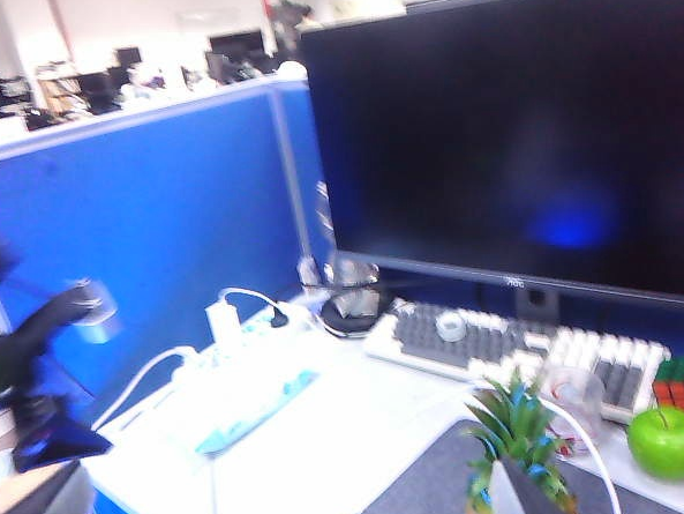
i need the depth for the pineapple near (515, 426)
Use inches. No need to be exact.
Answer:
The distance from the camera to the pineapple near (515, 426) is 18 inches.
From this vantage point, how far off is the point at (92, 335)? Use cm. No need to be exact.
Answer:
The depth of the point at (92, 335) is 44 centimeters.
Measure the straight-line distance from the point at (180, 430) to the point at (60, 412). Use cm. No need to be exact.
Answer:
The distance from the point at (180, 430) to the point at (60, 412) is 38 centimeters.
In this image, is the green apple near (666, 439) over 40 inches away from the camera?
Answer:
no
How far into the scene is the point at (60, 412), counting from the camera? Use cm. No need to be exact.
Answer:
From the lens, the point at (60, 412) is about 40 centimeters away.
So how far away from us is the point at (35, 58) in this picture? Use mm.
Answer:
The point at (35, 58) sits 5292 millimeters from the camera.
